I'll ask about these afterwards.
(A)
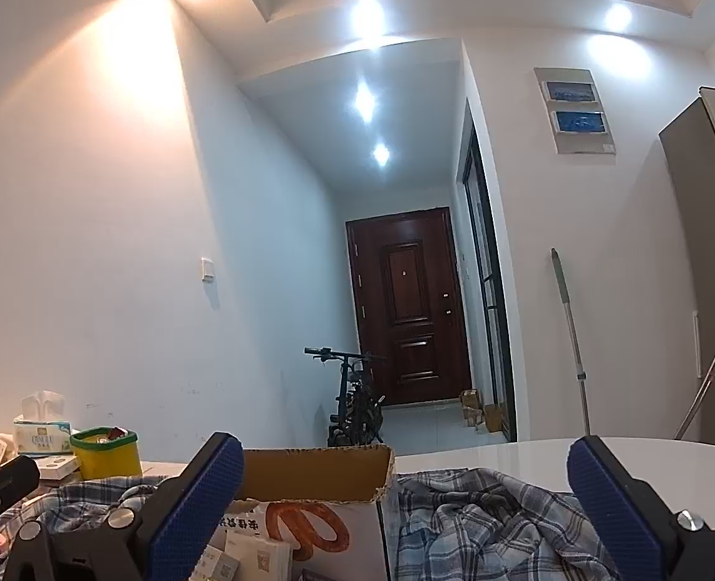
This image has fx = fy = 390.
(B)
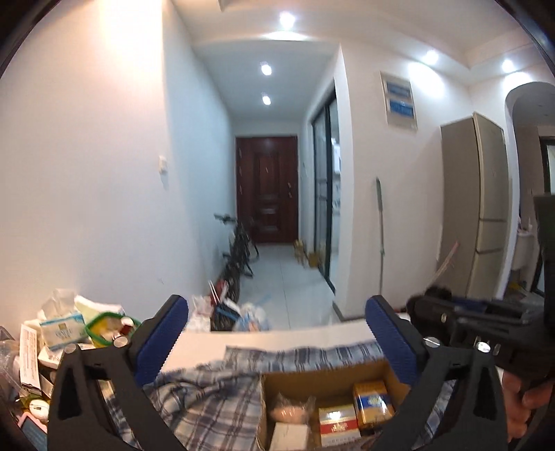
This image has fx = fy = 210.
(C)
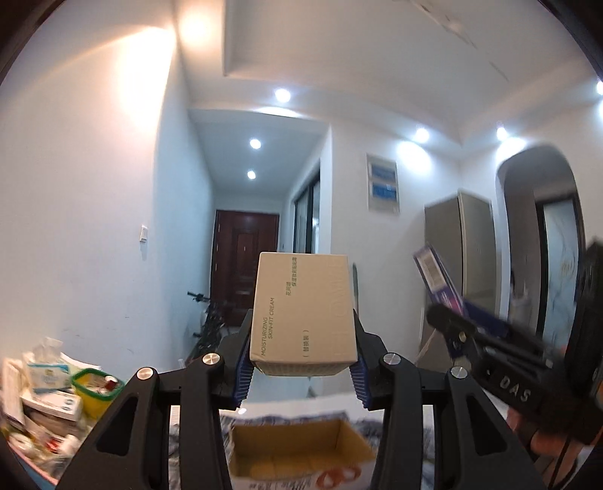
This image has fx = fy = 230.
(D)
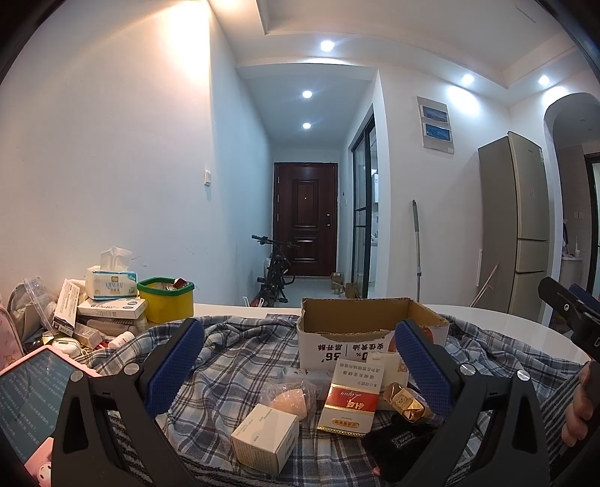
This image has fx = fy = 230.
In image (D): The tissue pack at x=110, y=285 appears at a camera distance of 0.4 m.
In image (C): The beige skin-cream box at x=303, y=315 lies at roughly 0.1 m from the camera.
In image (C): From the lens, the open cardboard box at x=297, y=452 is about 0.3 m away.
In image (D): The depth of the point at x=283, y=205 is 4.2 m.
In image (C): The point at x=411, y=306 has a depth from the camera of 1.8 m.
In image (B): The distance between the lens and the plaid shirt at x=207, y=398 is 0.3 m.
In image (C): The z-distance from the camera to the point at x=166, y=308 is 1.6 m.
